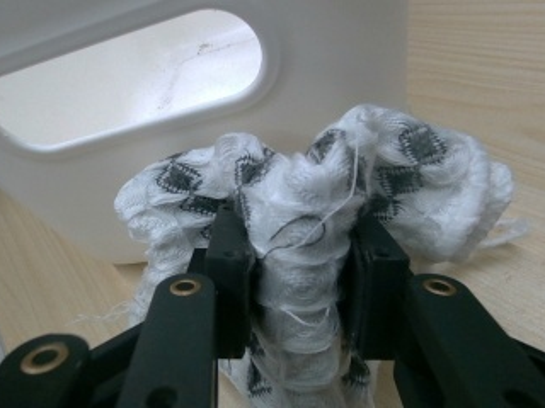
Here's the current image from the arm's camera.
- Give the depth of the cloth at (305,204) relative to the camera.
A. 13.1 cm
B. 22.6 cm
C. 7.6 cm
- C.
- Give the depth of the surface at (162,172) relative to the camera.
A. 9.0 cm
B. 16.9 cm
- A.
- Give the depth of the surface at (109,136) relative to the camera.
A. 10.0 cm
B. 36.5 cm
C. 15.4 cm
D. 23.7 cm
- A.
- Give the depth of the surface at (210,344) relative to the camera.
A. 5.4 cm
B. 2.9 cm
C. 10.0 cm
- A.
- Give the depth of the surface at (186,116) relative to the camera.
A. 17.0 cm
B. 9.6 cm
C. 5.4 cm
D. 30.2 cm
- B.
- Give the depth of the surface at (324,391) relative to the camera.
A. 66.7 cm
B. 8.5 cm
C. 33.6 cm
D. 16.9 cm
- B.
